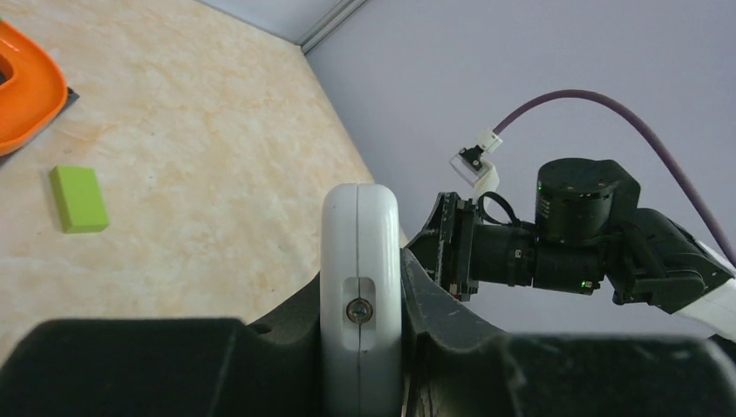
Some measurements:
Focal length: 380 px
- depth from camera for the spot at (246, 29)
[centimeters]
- 66.3 centimeters
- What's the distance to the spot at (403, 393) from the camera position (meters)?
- 0.083 meters
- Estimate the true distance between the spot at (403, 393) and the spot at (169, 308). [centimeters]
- 28.4 centimeters
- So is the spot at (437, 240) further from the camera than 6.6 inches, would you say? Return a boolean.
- True
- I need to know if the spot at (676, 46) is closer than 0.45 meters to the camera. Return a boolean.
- False
